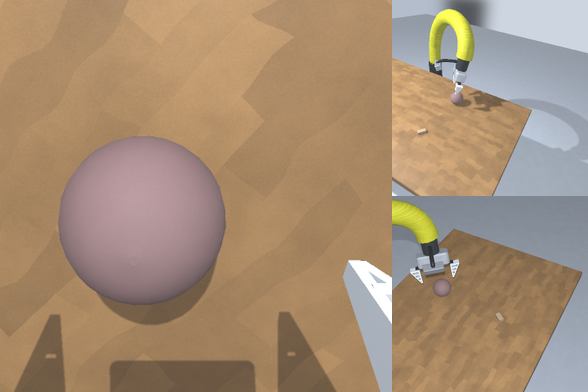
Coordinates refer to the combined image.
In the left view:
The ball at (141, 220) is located 2.5 centimeters from the end effector's fingertips.
